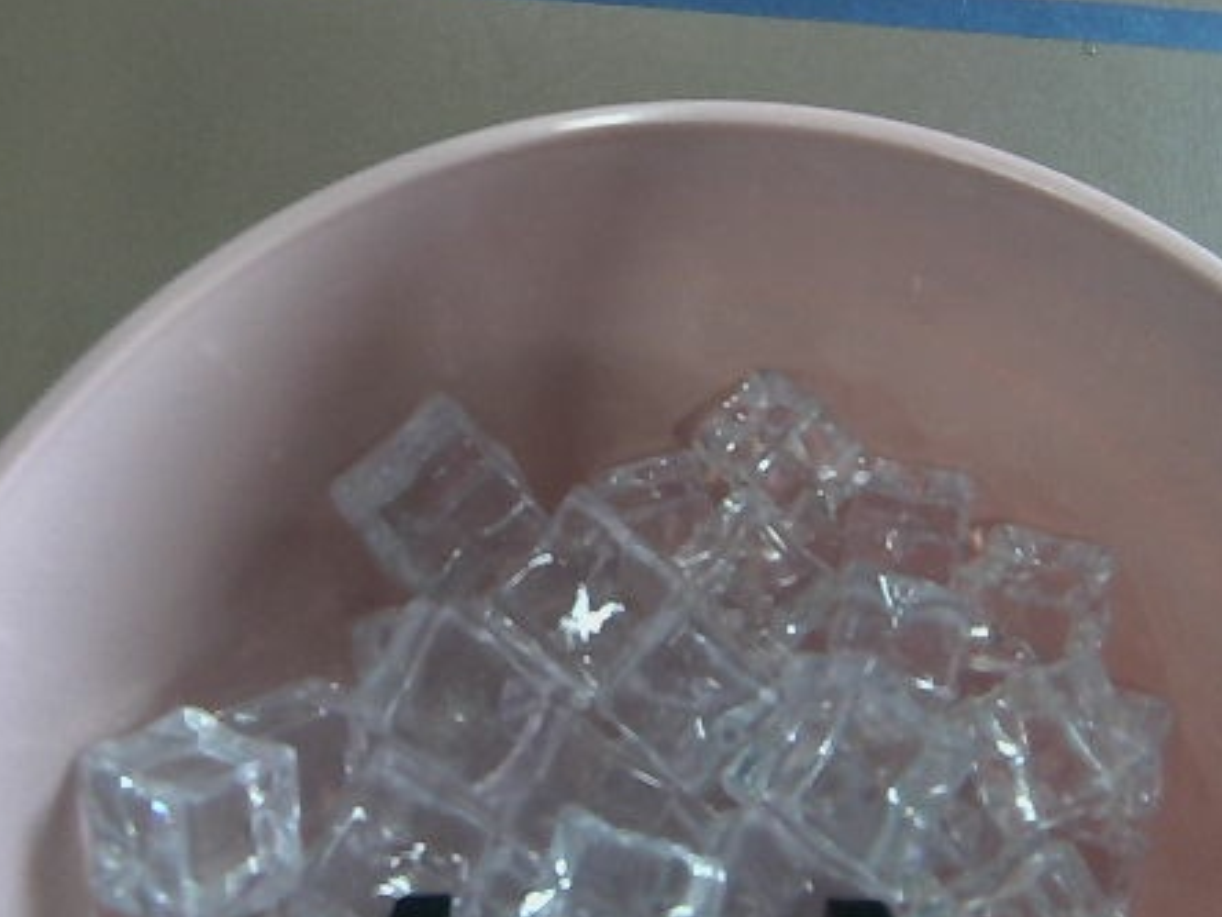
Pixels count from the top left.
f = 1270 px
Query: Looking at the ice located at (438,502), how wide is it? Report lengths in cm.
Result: 2.6
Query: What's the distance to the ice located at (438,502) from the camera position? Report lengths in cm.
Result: 20.0
